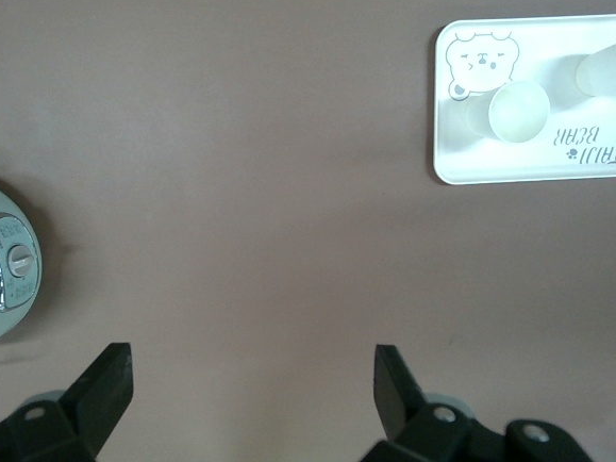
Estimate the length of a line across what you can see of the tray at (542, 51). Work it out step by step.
True span ≈ 22.2 cm
Edge pixels: (525, 18), (525, 180)
Span in pixels = 180 − 18 = 162 px
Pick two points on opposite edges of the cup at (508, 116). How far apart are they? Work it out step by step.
True span ≈ 7.2 cm
Edge pixels: (498, 89), (518, 141)
Span in pixels = √((518 − 498)² + (141 − 89)²) = 56 px
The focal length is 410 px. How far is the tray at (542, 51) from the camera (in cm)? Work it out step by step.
Distance = focal length × true span ÷ span in pixels = 410 × 22.2 ÷ 162 = 56.2 cm
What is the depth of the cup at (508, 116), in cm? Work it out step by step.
Distance = focal length × true span ÷ span in pixels = 410 × 7.2 ÷ 56 = 52.7 cm
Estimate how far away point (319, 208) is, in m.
0.597
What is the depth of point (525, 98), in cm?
50.5
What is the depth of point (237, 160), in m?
0.581
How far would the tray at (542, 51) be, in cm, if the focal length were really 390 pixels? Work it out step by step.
Distance = focal length × true span ÷ span in pixels = 390 × 22.2 ÷ 162 = 53.4 cm
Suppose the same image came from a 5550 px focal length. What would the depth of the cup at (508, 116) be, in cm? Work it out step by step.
Distance = focal length × true span ÷ span in pixels = 5550 × 7.2 ÷ 56 = 713.6 cm
